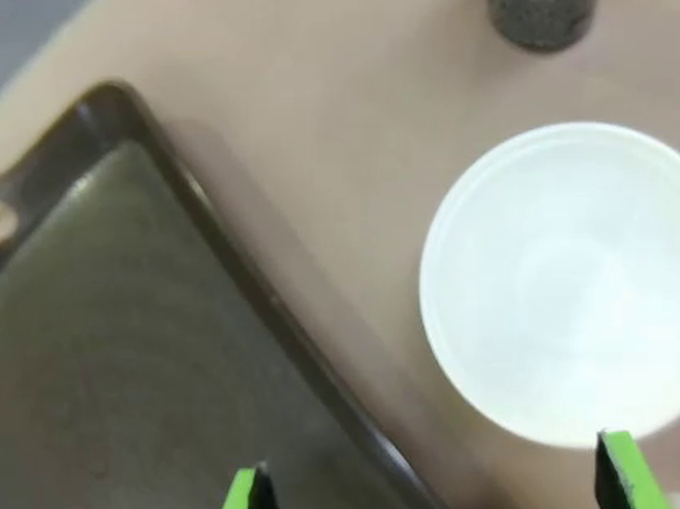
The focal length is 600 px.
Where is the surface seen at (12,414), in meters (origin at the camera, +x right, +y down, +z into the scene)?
(-0.163, 0.079, 0.257)

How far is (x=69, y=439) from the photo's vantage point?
25.1cm

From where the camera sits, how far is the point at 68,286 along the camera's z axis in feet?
0.856

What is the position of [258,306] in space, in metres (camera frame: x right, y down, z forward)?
(-0.032, 0.021, 0.235)

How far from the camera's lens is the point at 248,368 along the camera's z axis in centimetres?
24.1

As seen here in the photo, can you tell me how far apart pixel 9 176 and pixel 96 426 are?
13.3 centimetres

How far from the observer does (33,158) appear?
10.34 inches

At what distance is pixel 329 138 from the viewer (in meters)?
0.261

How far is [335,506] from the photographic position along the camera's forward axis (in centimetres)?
23.1

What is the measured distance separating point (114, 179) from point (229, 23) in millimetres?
95

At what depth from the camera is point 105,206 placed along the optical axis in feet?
0.869

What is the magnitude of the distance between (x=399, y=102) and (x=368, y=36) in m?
0.038

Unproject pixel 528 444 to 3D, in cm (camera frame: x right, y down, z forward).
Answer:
(7.4, 7.7, 22.4)

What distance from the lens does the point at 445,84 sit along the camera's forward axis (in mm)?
259

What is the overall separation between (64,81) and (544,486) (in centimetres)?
30.6

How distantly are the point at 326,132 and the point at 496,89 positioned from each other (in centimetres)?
8.0

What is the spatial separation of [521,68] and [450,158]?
0.056 meters

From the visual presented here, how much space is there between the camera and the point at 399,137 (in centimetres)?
25.7
